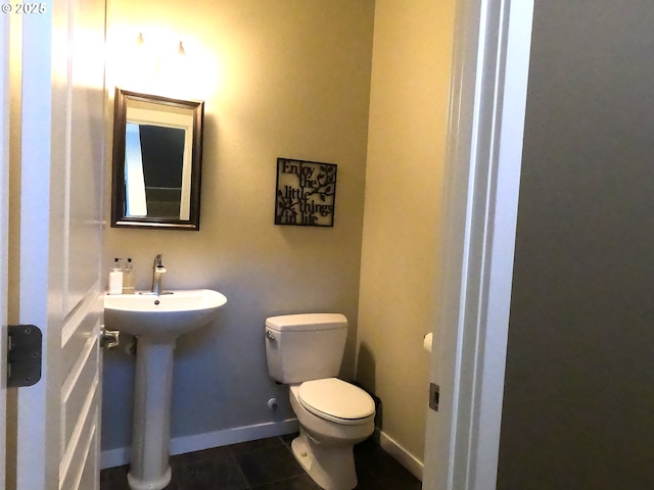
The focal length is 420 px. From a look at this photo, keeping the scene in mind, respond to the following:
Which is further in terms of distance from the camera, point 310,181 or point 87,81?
point 310,181

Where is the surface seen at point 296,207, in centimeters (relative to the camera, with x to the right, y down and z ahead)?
(-17, -21, 239)

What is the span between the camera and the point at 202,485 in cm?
196

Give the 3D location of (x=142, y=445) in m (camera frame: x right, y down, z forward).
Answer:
(-0.84, 0.91, 1.90)

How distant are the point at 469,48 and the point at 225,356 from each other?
197 cm

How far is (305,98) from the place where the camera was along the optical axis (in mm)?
2377

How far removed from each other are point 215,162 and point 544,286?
5.76 feet

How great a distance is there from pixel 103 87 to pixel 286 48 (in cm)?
139

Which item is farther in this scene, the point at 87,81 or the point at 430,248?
the point at 430,248

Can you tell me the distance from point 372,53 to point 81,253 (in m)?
2.20

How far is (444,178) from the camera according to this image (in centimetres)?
84

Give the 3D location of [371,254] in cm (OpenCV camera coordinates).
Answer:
(27, 6, 254)

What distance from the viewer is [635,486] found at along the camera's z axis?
0.94 meters

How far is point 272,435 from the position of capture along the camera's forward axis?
7.93 feet

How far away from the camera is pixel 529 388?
833 mm

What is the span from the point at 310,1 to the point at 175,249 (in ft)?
5.12

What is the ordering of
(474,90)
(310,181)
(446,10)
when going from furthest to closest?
(310,181) → (446,10) → (474,90)

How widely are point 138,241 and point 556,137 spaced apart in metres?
1.83

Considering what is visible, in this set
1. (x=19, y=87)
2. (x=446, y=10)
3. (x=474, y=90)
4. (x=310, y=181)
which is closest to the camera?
(x=19, y=87)

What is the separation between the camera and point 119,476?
197cm

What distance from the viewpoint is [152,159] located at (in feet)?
6.66

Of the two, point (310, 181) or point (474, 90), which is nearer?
point (474, 90)

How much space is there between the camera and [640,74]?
882 millimetres
